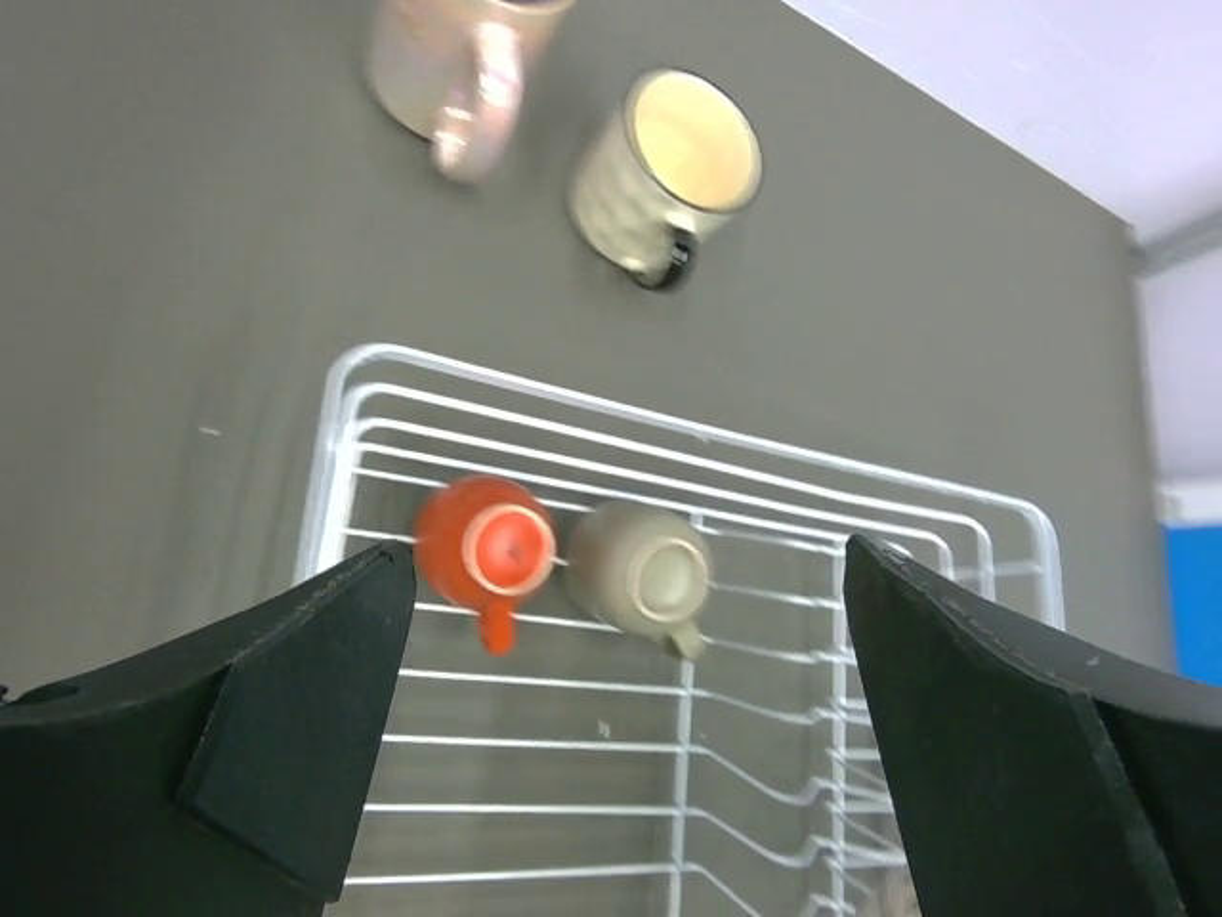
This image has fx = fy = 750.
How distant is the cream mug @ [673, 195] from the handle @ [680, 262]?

3.5 centimeters

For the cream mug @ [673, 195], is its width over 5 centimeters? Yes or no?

yes

